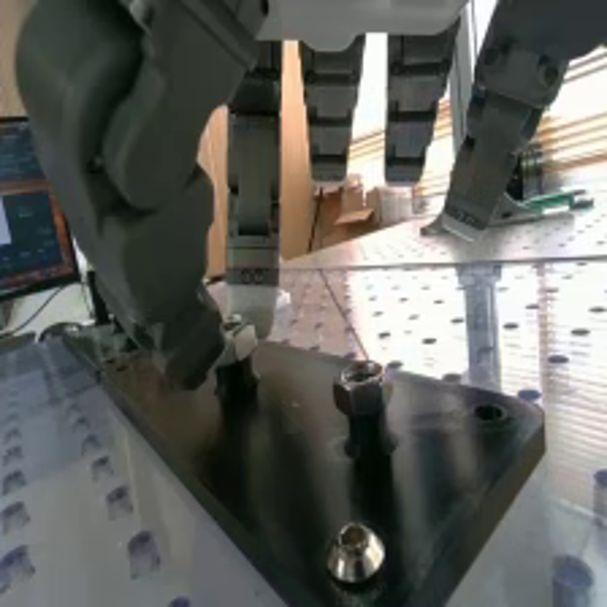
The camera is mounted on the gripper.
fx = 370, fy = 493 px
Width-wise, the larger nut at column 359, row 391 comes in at 11 mm.
